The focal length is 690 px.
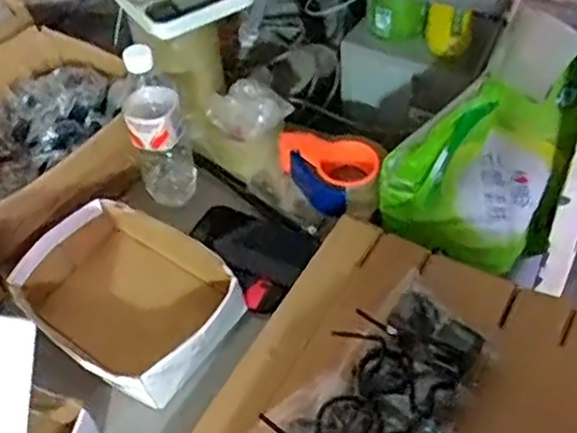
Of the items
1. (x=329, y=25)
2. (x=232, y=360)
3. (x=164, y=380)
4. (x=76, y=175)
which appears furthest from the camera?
(x=329, y=25)

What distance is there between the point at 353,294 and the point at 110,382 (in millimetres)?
265

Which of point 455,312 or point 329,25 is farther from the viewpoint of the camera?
point 329,25

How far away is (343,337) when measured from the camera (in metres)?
0.673

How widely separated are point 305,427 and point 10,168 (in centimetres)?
59.0

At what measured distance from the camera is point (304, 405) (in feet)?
2.069

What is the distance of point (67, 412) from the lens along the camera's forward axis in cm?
71.6

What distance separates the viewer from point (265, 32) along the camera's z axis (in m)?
1.234

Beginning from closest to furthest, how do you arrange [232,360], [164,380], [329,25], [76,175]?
[164,380] < [232,360] < [76,175] < [329,25]

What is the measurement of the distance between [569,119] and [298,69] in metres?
0.532

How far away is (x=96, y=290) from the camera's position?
83.3 cm

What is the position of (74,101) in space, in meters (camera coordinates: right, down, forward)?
(-0.284, -0.153, 0.911)

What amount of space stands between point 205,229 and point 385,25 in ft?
1.346

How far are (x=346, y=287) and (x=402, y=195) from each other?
0.617 ft

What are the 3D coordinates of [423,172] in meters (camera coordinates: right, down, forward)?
(0.163, -0.053, 0.840)

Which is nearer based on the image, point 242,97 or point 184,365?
point 184,365

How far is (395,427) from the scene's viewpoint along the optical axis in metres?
0.610

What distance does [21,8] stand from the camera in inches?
44.91

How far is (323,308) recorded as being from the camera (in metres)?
0.681

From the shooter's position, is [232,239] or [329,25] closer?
[232,239]

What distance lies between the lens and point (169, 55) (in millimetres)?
920

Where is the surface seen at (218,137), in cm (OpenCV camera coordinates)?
(-9.9, -11.2, 97.5)

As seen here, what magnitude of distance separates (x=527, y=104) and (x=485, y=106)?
4.3cm
